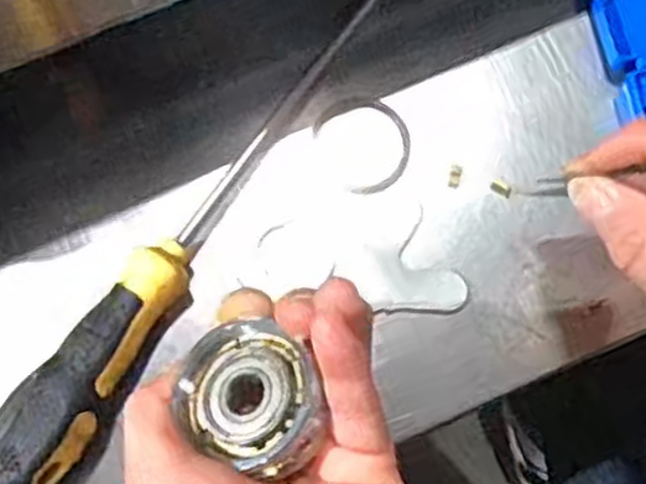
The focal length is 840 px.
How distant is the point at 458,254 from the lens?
33.8 centimetres

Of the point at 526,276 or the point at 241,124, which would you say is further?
the point at 241,124

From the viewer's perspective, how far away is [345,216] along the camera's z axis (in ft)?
1.118

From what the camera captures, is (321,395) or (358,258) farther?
(358,258)

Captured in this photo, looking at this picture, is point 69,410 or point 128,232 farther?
point 128,232

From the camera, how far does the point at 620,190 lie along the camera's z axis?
267 mm

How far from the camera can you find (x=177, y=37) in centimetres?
37.1

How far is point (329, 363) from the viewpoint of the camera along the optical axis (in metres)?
0.238

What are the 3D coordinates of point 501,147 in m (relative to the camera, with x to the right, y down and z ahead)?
(0.073, -0.039, 0.348)

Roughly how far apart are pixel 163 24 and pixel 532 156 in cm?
16.8

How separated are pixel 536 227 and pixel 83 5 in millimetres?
219

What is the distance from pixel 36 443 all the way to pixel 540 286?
200 millimetres

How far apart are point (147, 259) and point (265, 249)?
0.163 feet

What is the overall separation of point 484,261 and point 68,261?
0.169 meters

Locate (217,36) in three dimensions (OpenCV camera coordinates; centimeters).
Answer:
(-4.7, -9.2, 37.6)

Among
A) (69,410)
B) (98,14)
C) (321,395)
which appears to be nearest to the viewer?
(321,395)

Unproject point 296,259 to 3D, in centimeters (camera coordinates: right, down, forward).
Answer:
(-1.1, 0.7, 33.8)

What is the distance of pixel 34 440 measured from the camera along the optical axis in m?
0.289

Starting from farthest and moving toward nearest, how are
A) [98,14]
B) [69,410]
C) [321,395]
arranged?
[98,14], [69,410], [321,395]

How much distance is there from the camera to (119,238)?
0.346 m

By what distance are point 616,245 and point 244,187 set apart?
14.7cm

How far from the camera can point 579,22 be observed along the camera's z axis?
361 millimetres

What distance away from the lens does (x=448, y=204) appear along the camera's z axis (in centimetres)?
34.3
